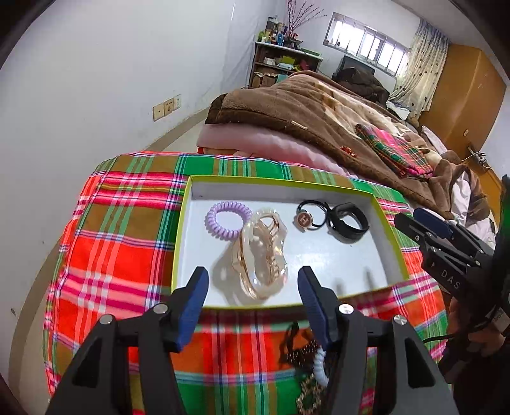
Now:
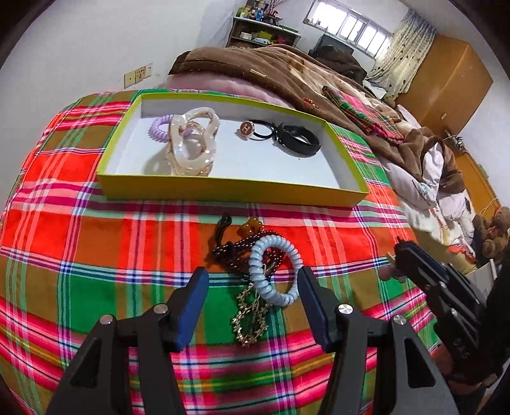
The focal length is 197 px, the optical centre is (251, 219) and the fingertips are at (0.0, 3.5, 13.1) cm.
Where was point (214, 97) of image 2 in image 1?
[269, 180]
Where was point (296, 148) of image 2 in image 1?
[349, 236]
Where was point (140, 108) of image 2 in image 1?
[191, 190]
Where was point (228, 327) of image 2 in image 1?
[294, 406]
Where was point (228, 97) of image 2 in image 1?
[281, 175]
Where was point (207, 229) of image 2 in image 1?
[278, 336]
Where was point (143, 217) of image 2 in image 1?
[221, 329]
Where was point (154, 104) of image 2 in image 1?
[205, 187]
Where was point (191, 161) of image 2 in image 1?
[268, 288]
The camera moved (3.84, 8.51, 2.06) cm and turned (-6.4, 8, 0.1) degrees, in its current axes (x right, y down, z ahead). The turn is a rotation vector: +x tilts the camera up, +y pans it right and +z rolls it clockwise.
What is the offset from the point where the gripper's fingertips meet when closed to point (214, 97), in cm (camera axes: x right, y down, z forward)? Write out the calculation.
Match in image 1: (269, 180)
Lens distortion: too large to triangulate
Estimated depth ≈ 22.0 cm
Right of the camera ≈ -5.0 cm
Down from the camera ≈ -16.2 cm
Offset = (right, down, depth) − fingertips = (-5.0, -16.2, 22.0) − (0.0, 3.5, 13.1) = (-5.0, -19.7, 8.9) cm
Between the fingers? no
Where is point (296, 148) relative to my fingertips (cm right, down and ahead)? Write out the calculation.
Match in image 1: (349, 236)
Lens distortion: too large to triangulate
Estimated depth ≈ 23.8 cm
Right of the camera ≈ 5.7 cm
Down from the camera ≈ -9.2 cm
Offset = (right, down, depth) − fingertips = (5.7, -9.2, 23.8) − (0.0, 3.5, 13.1) = (5.7, -12.7, 10.7) cm
Between the fingers? no
